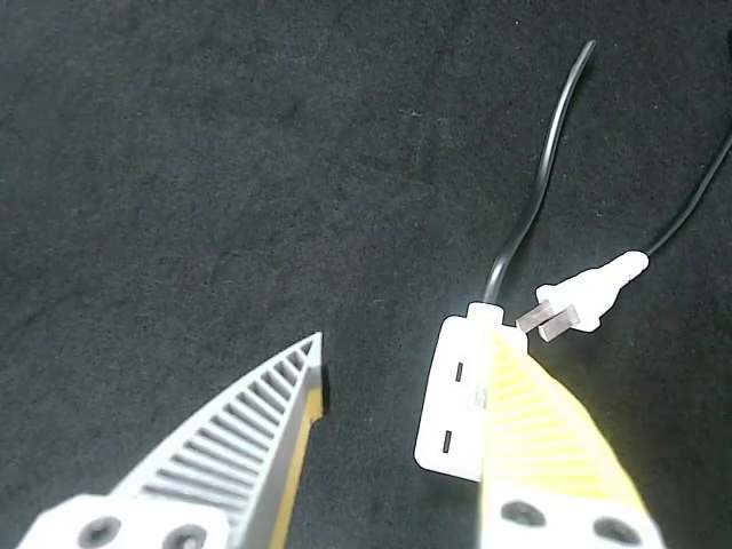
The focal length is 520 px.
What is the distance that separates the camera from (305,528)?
166 mm

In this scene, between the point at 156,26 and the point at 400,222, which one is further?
the point at 156,26

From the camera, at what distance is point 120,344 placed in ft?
0.620

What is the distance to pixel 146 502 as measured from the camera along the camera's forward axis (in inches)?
2.95

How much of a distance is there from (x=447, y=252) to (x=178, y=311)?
0.102 m

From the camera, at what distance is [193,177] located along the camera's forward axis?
211 millimetres

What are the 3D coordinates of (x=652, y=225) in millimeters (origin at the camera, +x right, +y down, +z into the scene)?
(113, -16, 197)

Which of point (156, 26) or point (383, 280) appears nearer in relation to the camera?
point (383, 280)

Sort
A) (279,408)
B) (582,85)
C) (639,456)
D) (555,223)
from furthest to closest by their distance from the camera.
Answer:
(582,85), (555,223), (639,456), (279,408)

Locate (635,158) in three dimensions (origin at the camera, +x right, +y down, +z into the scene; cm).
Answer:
(11.1, -4.3, 20.7)

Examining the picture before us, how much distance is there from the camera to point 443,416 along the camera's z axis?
0.517ft

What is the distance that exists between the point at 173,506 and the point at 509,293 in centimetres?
14.4

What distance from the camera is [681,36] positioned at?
227 millimetres

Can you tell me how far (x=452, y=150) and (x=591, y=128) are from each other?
57mm

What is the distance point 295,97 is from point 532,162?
10.2 centimetres

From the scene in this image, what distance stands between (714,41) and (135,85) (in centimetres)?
25.3

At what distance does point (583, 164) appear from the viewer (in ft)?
0.678

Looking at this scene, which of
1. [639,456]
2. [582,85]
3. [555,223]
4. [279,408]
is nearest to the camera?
[279,408]

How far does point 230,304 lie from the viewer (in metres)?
0.192

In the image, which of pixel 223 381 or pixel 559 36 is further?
pixel 559 36

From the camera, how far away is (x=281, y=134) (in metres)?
0.216

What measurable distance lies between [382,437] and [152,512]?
0.364 feet

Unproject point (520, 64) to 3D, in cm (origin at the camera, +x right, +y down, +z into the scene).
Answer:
(7.2, -8.7, 22.4)
